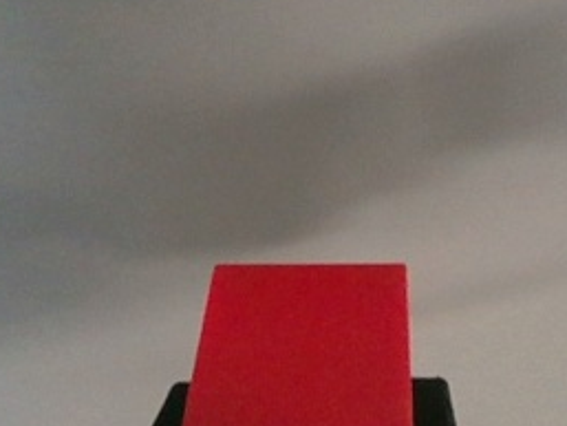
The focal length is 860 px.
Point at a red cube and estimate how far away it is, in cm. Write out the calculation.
Location: (301, 391)
Edges: (185, 407), (410, 404)
Apparent size = √((410 - 185)² + (407 - 404)²) = 225 px
Physical size ≈ 3.6 cm
Depth = focal length · physical size / apparent size = 860 · 3.6 / 225 = 13.8 cm
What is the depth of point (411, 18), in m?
0.20
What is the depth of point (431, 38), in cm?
20.5
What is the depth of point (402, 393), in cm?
13.7
